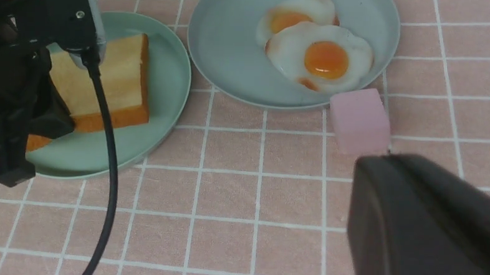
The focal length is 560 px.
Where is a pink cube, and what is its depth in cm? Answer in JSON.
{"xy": [359, 120], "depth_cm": 41.7}
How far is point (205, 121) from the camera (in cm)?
48.6
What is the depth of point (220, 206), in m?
0.433
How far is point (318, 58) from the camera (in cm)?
48.2
